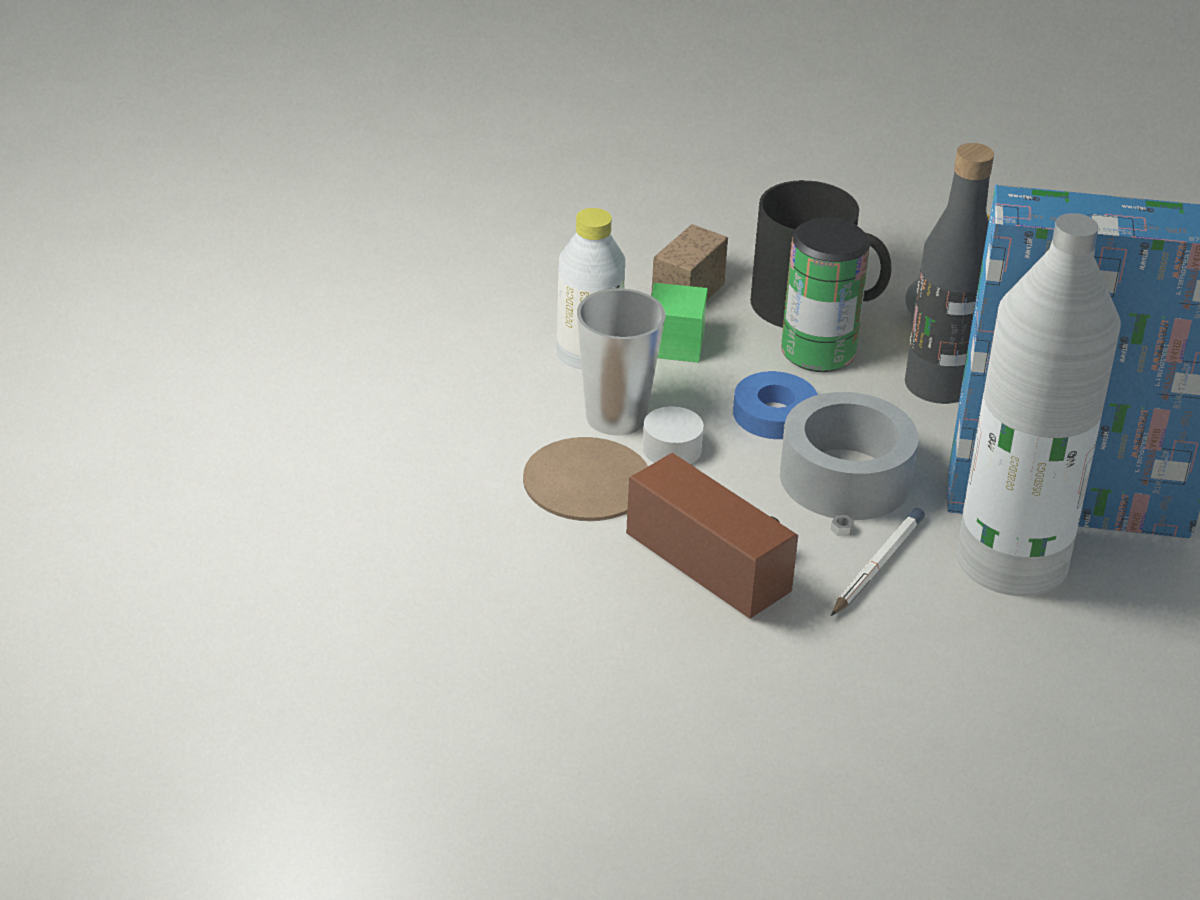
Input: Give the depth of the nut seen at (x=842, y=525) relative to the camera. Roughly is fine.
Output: 1.8 metres
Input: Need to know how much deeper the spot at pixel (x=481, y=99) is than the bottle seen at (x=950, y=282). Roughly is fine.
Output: 0.5 metres
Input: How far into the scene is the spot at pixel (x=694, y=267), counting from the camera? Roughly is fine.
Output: 2.0 metres
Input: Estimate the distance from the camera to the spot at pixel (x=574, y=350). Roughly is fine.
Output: 2.0 metres
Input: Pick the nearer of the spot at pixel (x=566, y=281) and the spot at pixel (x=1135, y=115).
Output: the spot at pixel (x=566, y=281)
